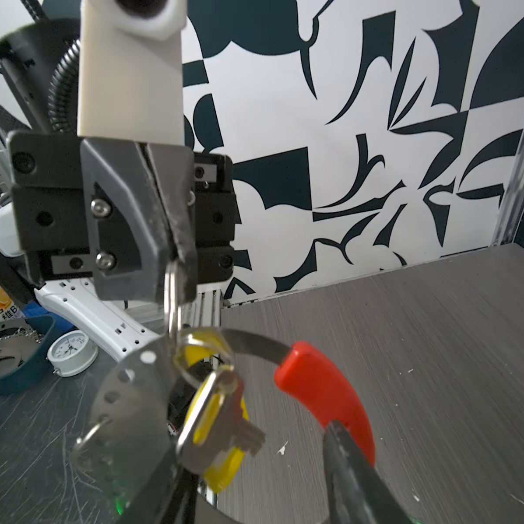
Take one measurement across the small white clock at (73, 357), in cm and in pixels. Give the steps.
Actual span ≈ 9.1 cm
Edges: (57, 339), (85, 369)
Span in pixels = √((85 − 57)² + (369 − 339)²) = 41 px
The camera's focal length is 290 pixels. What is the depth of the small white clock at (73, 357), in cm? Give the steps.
Distance = focal length × actual span ÷ span in pixels = 290 × 9.1 ÷ 41 = 64.4 cm
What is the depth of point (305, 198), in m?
0.66
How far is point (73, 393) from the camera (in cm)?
58.4
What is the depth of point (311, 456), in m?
0.43
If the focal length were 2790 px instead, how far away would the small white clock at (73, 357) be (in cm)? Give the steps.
Distance = focal length × actual span ÷ span in pixels = 2790 × 9.1 ÷ 41 = 619.2 cm
